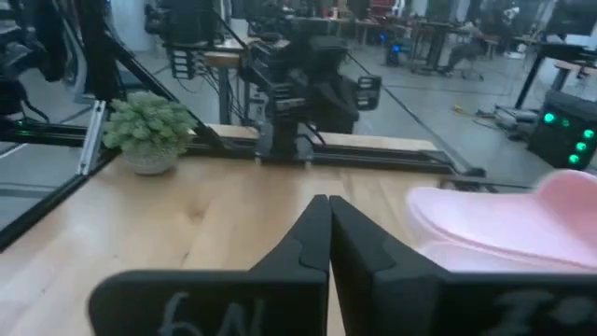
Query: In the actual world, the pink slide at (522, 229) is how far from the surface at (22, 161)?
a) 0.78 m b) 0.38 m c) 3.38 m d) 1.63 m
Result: a) 0.78 m
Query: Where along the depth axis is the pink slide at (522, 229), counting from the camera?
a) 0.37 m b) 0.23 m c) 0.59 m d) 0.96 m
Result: b) 0.23 m
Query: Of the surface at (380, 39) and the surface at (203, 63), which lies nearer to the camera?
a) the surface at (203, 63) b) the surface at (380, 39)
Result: a) the surface at (203, 63)
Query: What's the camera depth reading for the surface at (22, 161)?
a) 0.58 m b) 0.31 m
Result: a) 0.58 m
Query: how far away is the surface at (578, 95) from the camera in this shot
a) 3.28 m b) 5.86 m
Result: a) 3.28 m
